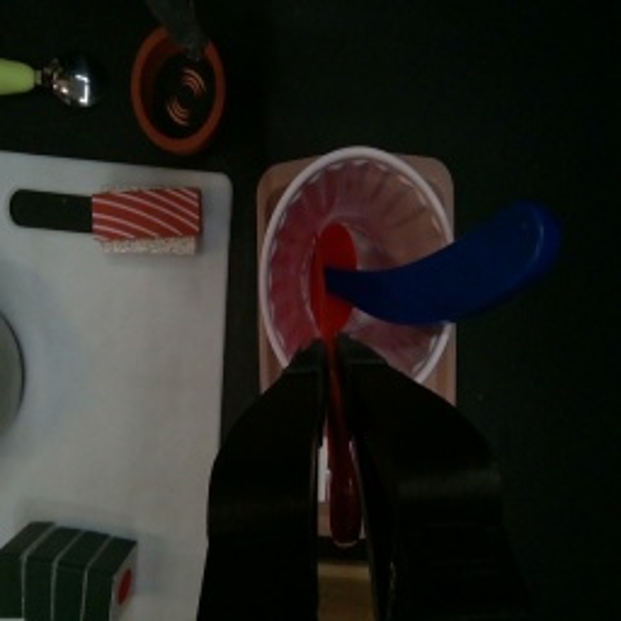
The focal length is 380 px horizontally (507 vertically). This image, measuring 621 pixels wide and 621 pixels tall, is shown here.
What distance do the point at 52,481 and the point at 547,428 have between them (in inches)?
17.24

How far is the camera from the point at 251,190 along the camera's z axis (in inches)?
13.12

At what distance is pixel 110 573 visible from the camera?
0.964ft

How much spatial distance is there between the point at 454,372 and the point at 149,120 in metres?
0.30

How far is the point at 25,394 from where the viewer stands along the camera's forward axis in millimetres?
333

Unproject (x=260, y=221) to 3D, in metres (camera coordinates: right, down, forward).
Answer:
(-0.041, -0.057, 0.325)

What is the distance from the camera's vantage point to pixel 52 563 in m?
0.29

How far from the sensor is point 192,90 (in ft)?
1.04

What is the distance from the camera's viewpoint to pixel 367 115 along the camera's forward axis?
1.090 feet

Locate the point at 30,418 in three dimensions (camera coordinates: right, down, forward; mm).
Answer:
(-247, 72, 334)

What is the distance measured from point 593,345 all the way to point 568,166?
120 millimetres

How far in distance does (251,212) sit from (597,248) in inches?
12.04

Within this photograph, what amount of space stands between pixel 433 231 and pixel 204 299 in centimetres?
19.7

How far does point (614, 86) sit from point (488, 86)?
4.34 inches

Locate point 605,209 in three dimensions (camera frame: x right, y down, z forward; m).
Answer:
(0.261, -0.067, 0.332)

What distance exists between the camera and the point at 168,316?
333 millimetres

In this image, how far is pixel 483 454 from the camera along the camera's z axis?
72mm

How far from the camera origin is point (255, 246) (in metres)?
0.33
